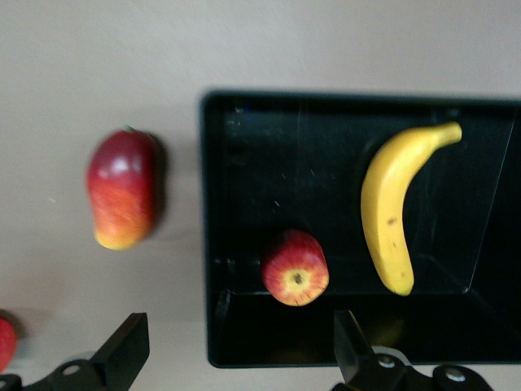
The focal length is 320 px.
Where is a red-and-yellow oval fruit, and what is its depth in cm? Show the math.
Location: (122, 189)
Edges: (117, 131), (136, 244)
Size in the image = sqrt((136 - 117)**2 + (244 - 131)**2) = 115 px
Real size ~ 10.7 cm
Distance from the camera = focal length * real size / size in the image = 320 * 10.7 / 115 = 29.8 cm
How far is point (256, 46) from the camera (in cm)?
29.0
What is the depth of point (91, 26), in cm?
28.0
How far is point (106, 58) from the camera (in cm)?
28.8
